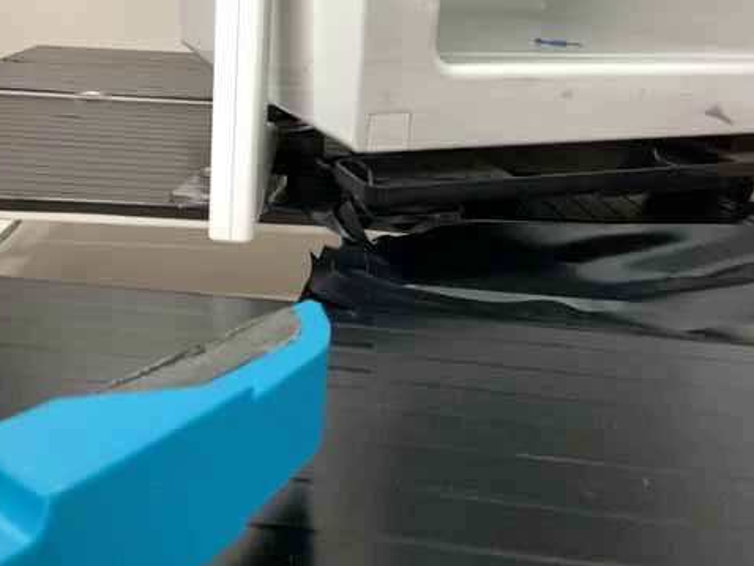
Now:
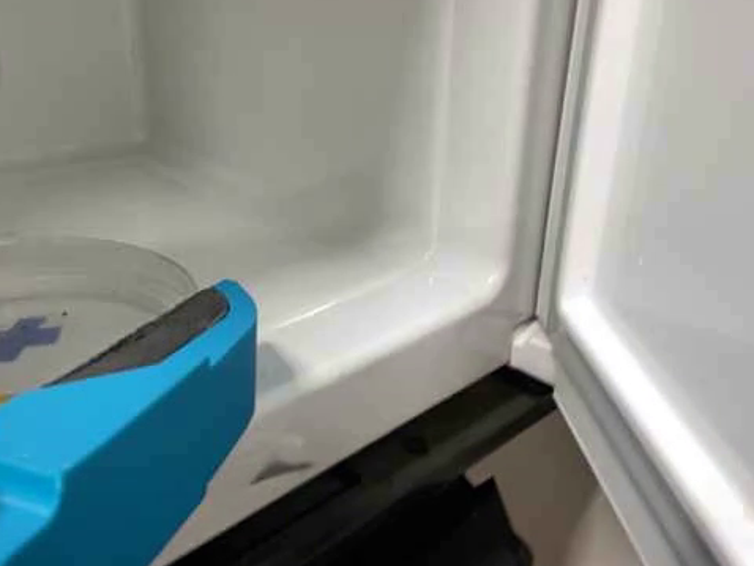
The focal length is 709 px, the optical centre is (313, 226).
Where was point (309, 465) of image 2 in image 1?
[697, 123]
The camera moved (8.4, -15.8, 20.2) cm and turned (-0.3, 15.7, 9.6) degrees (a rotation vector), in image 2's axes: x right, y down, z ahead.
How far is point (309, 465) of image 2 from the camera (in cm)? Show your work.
Same point in image 1: (697, 123)
Lens distortion: small
Corrected for the turn = (697, 123) rotated by (0.3, -15.7, -9.6) degrees = (454, 88)
Disparity in y = 88 - 465 = -377 px
Pixels from centre = 88 - 226 = -138 px
Depth = (focal length × move down - pixels from centre × move ahead) / disparity = (709 × (-15.8) - (-138) × 20.2) / (-377) = (-11202.2 - (-2787.6)) / (-377) = -8414.6 / (-377) = 22.3 cm
